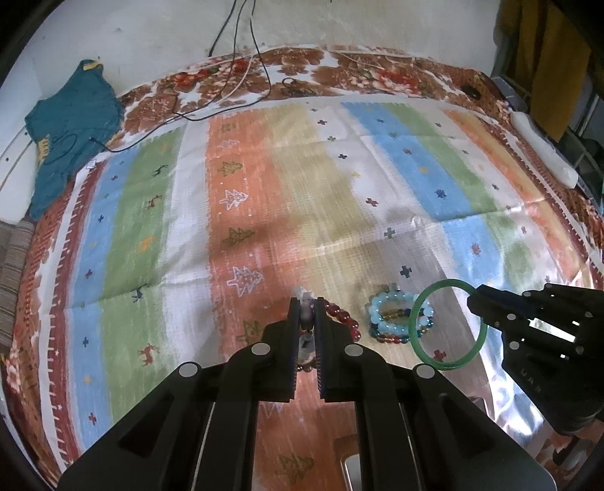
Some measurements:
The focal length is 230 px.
Input: I want to know how far point (x=222, y=254) is from the camera. [cm] Round it. Digits only.
Output: 27
Input: I want to know how far point (x=141, y=135) is from the camera. [cm] Round it. Digits only.
Output: 43
Input: I want to know how far point (x=290, y=94) is from the camera. [cm] Round it. Digits only.
Output: 50
Input: I want to know how far point (x=295, y=125) is from the camera. [cm] Round it. Digits only.
Output: 42
Input: I want to know how far point (x=131, y=213) is from the camera. [cm] Round it. Digits only.
Output: 30
Input: I want to know how far point (x=495, y=168) is from the camera. [cm] Round it. Digits only.
Output: 41
